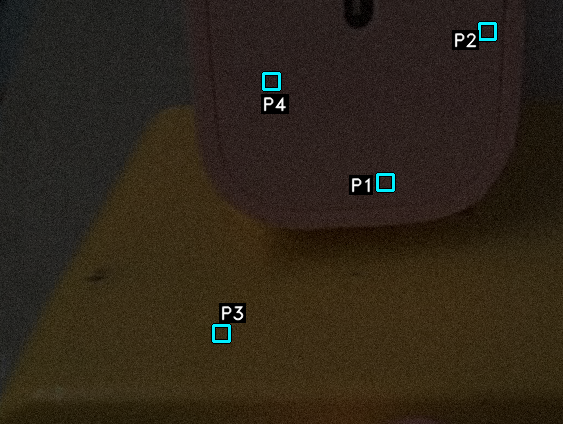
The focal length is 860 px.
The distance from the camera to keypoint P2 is 68 mm.
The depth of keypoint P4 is 70 mm.
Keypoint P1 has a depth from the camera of 73 mm.
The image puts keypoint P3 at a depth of 68 mm.
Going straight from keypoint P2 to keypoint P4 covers 18 mm.
